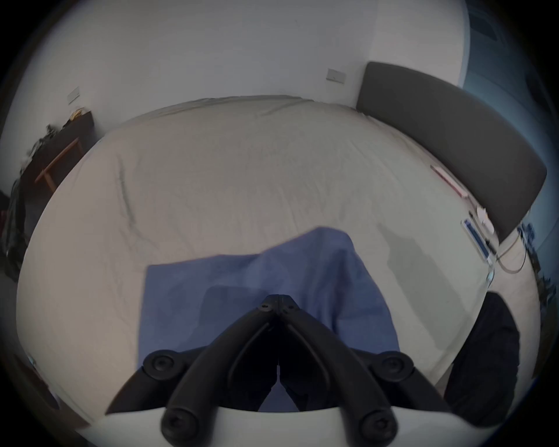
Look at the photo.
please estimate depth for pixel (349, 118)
78.0 cm
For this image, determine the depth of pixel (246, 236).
21.0 cm
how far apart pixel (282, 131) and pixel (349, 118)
60.4 cm
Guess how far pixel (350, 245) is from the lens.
21.0 cm
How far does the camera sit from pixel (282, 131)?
46.4 cm
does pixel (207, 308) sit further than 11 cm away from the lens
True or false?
true
